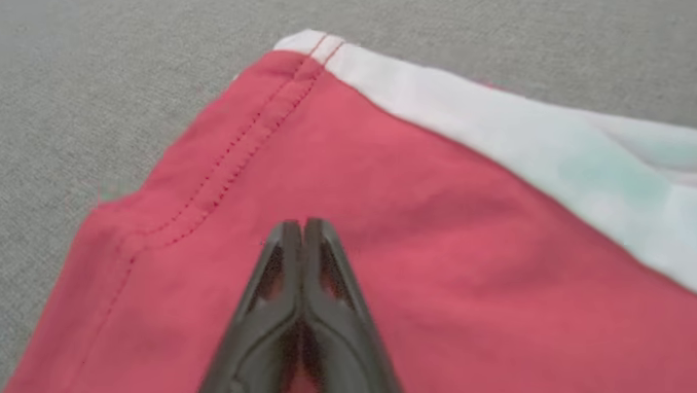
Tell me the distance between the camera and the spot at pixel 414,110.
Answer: Somewhere near 14.6 cm.
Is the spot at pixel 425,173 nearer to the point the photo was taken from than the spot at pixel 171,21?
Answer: Yes
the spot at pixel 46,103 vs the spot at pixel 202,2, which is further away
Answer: The spot at pixel 202,2, I'd say.
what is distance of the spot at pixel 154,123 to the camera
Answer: Around 19.8 cm.
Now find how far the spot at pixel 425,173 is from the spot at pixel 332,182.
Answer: Around 2.3 cm, point to point.
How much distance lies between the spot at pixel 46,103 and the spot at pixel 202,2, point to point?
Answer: Around 10.4 cm, point to point.
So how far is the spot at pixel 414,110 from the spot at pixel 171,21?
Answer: The distance is about 17.9 cm.
